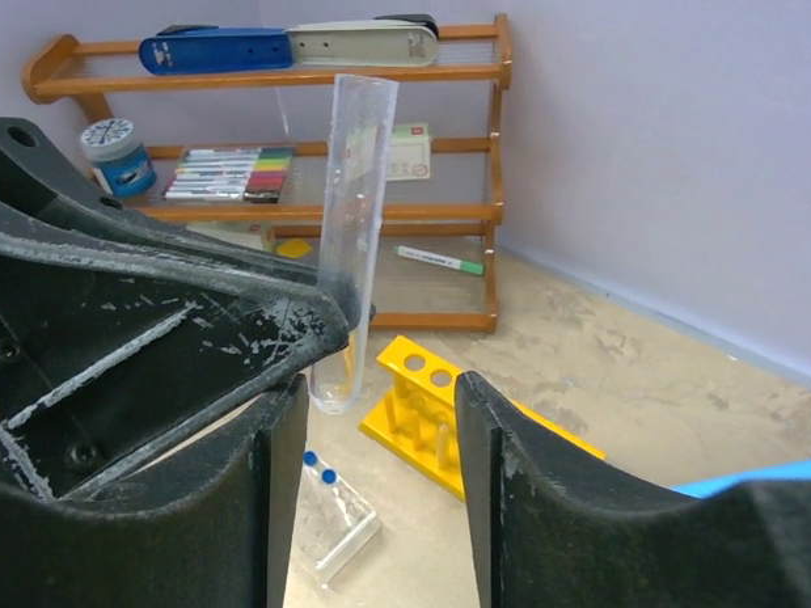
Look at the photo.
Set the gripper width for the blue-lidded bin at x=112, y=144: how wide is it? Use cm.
Something like 6.3 cm.
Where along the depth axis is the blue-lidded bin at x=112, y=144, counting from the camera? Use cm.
It's roughly 62.7 cm from the lens.
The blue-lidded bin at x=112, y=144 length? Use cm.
8.9 cm or so.
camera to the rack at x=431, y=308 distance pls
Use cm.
Roughly 72.2 cm.
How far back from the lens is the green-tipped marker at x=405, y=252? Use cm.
75.9 cm from the camera.
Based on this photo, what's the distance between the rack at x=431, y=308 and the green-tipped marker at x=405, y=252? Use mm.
Around 90 mm.
